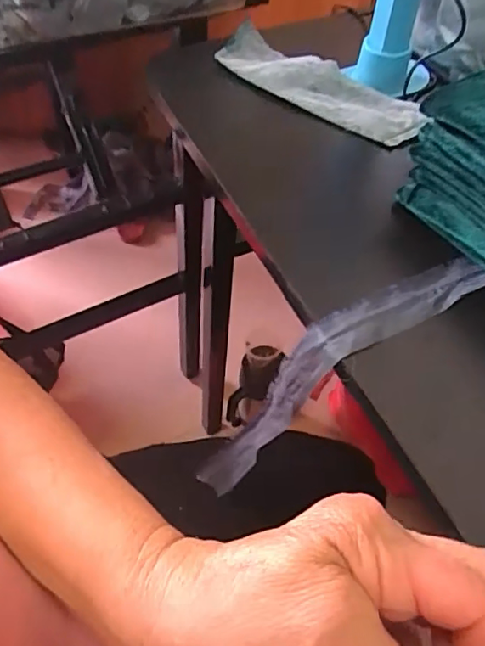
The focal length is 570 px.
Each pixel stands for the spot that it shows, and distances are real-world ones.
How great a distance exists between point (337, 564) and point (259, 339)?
31.07 inches

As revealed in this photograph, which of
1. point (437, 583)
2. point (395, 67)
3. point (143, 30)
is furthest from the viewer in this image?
point (143, 30)

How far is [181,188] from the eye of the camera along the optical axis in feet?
2.572

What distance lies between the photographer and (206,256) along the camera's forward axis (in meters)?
0.913

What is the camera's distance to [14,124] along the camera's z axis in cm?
151.6

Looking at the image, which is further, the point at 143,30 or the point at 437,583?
the point at 143,30

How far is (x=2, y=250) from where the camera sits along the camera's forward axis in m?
0.692

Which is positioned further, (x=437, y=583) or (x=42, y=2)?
(x=42, y=2)

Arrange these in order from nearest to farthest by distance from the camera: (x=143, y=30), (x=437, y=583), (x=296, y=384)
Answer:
(x=437, y=583)
(x=296, y=384)
(x=143, y=30)

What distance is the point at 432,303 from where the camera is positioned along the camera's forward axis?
35.1cm

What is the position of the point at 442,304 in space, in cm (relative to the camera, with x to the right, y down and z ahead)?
(11.9, -1.1, 35.2)

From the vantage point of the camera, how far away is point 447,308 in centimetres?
35.1

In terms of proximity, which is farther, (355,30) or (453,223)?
(355,30)

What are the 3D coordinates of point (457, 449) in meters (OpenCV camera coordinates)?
(0.108, 0.065, 0.295)

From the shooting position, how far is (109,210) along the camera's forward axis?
2.378ft

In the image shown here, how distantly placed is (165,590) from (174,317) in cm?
80.9

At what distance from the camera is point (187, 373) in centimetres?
115.4

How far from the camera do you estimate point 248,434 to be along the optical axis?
0.413 m

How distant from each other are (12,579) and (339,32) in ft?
1.837

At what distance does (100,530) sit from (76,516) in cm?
1.2

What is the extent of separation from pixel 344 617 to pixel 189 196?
67.9 centimetres

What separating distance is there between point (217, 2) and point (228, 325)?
0.508 meters

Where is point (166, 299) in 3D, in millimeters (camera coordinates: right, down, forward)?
(-128, -38, 937)
